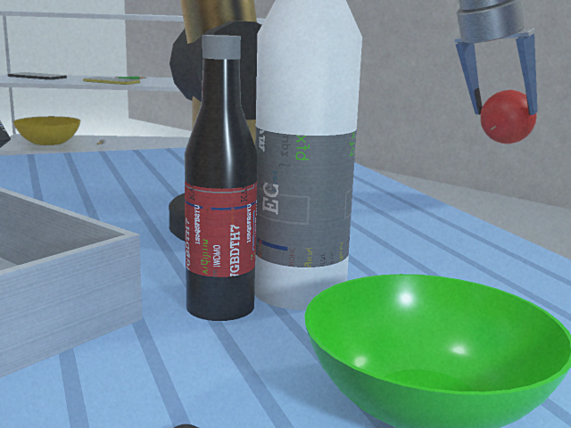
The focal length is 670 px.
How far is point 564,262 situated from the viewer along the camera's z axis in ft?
2.379

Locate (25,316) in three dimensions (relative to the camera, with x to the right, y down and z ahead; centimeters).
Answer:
(-18.3, 7.3, 47.2)

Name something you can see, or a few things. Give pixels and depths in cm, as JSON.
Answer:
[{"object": "bottle", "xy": [220, 192], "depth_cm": 52.9}, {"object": "bowl", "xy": [437, 349], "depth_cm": 50.0}]

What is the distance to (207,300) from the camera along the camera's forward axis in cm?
55.8

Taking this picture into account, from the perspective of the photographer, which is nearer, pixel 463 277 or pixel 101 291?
pixel 101 291

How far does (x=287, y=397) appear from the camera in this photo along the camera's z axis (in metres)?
0.454

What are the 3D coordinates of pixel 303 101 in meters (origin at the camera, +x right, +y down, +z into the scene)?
(0.015, -0.090, 0.535)

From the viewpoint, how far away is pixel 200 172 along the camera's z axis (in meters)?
0.528

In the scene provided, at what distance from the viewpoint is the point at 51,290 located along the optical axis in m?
0.484

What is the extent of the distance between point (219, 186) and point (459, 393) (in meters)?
0.253

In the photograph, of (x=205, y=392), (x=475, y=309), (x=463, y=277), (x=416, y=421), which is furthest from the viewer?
(x=463, y=277)

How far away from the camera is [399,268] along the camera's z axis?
0.691 meters

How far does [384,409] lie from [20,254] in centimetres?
42.1

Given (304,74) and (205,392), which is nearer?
(205,392)

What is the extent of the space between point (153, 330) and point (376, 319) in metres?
0.181

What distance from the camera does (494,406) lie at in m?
0.363

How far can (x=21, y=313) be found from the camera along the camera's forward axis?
46.9cm

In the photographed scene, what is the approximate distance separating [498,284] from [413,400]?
1.068 ft
